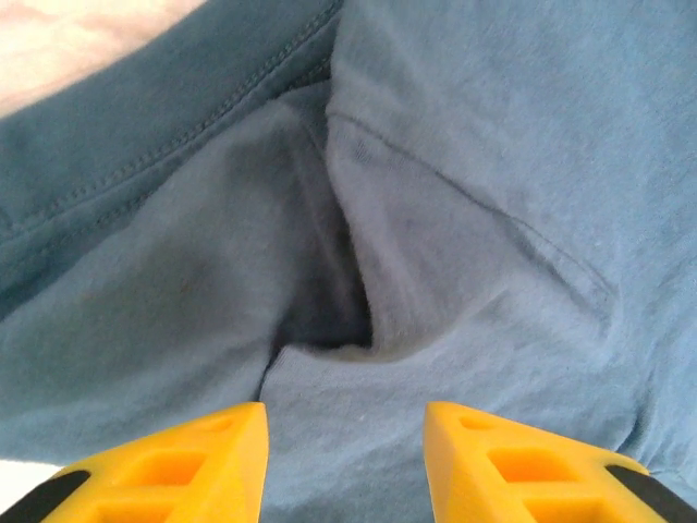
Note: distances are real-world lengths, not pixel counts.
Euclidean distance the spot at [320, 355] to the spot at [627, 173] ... 4.7 inches
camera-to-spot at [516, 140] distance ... 4.8 inches
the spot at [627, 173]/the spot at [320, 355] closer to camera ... The spot at [320, 355]
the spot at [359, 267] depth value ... 4.4 inches
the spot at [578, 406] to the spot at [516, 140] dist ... 4.7 inches
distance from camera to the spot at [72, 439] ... 4.1 inches
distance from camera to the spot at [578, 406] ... 7.0 inches
